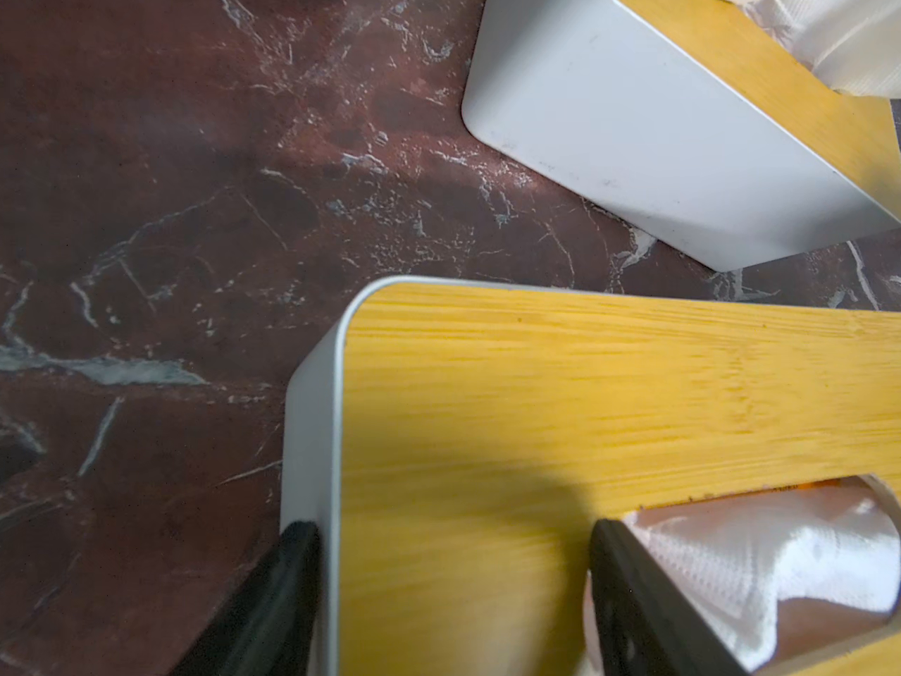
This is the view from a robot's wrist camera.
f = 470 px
**Question:** For someone being photographed and looking back at this camera, is the grained bamboo lid at 620,378 on their right or left?
(A) right
(B) left
**Answer:** (B) left

**Question:** As a diptych made by cutting this image in two, which panel omits the grained bamboo lid at 620,378, left or right?
(A) right
(B) left
**Answer:** (B) left

**Question:** Is the claim 'the tissue paper at 787,575 is not on the right side of the photo' correct?
(A) no
(B) yes
**Answer:** (A) no

